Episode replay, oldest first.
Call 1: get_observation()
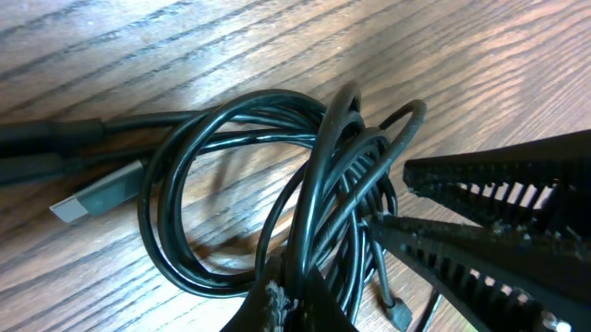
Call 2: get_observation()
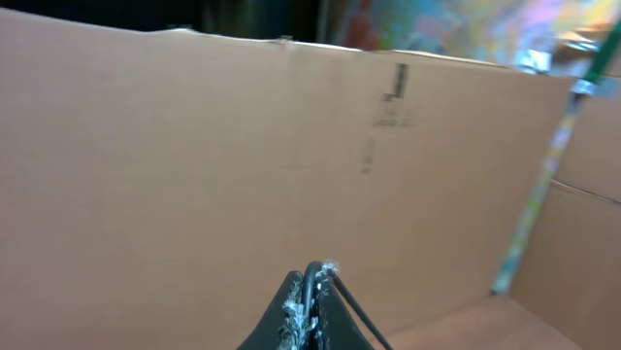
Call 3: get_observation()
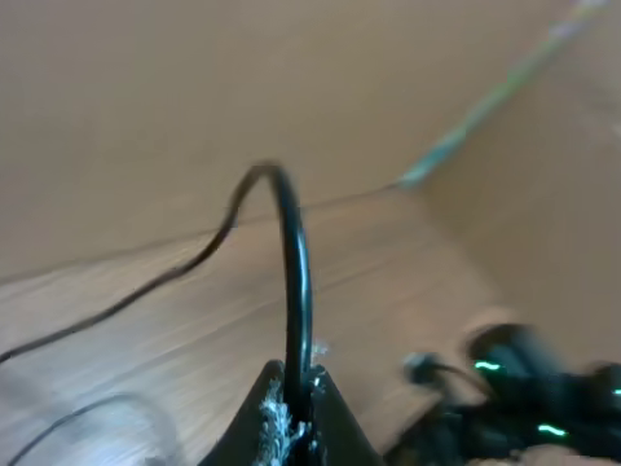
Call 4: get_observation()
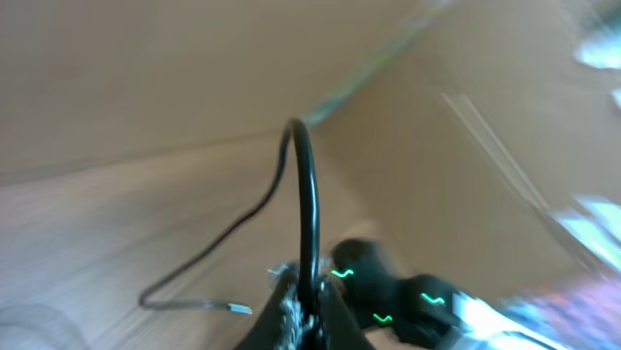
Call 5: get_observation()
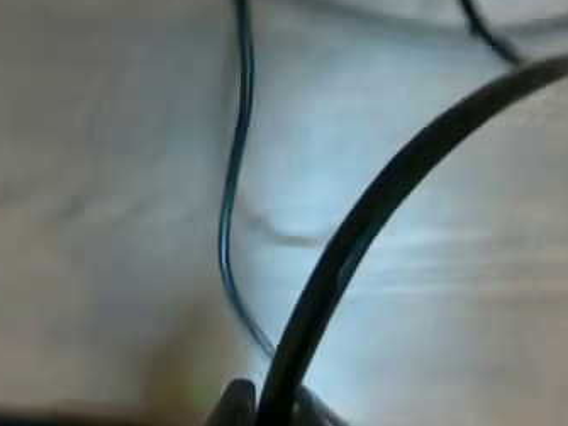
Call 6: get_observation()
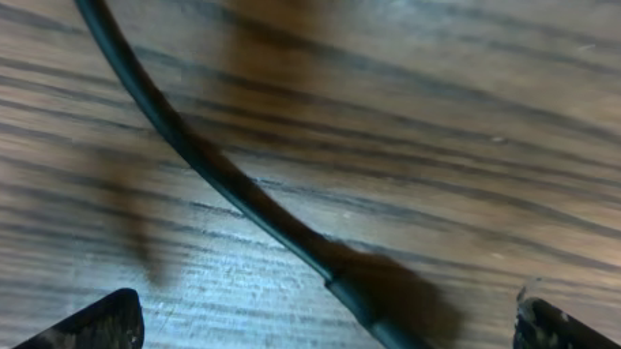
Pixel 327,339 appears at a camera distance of 11.9 cm.
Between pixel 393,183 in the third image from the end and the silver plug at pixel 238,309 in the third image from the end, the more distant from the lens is pixel 393,183 in the third image from the end.
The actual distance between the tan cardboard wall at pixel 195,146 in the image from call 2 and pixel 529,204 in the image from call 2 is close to 104.0 cm.
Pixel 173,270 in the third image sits 63.0 cm from the camera.
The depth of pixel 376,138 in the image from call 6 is 9.8 cm.
